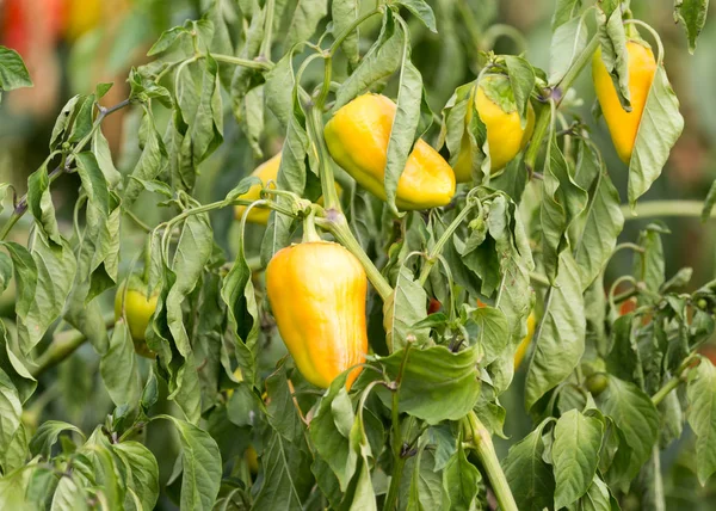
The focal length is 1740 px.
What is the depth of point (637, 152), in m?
1.146
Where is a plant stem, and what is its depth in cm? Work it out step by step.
Location: (561, 94)
Edge pixels: (525, 166), (596, 34)
Apparent size = sqrt((596 - 525)**2 + (166 - 34)**2) = 150 px
Real size ~ 10.2 cm
Depth = focal length * real size / apparent size = 1740 * 10.2 / 150 = 118.3 cm
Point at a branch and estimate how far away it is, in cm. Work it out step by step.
Location: (65, 346)
Edge pixels: (31, 371), (113, 313)
Apparent size = sqrt((113 - 31)**2 + (371 - 313)**2) = 100 px
Real size ~ 8.6 cm
Depth = focal length * real size / apparent size = 1740 * 8.6 / 100 = 149.6 cm
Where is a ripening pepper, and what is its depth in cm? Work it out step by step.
Location: (320, 308)
Edge pixels: (304, 242), (347, 387)
Apparent size = sqrt((347 - 304)**2 + (387 - 242)**2) = 151 px
Real size ~ 9.5 cm
Depth = focal length * real size / apparent size = 1740 * 9.5 / 151 = 109.5 cm
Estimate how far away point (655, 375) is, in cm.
136.5
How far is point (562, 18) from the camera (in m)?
1.240
